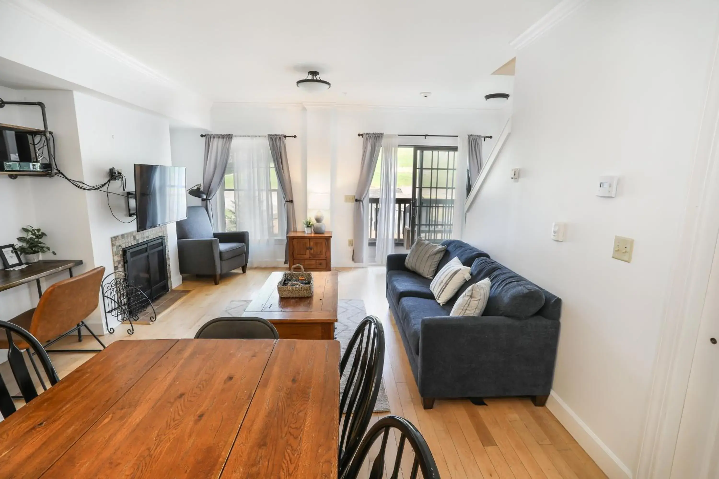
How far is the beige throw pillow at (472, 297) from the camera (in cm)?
233.6
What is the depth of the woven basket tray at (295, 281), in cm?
282.0
